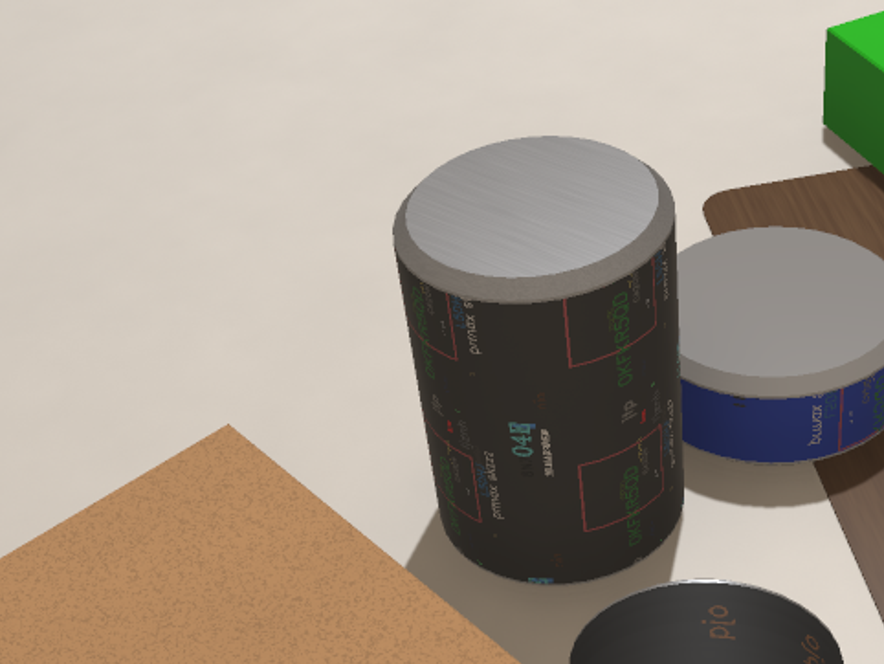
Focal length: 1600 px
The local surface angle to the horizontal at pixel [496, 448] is 90 degrees.
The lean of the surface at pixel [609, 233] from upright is 90 degrees.
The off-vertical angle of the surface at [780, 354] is 90 degrees.
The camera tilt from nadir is 53 degrees.
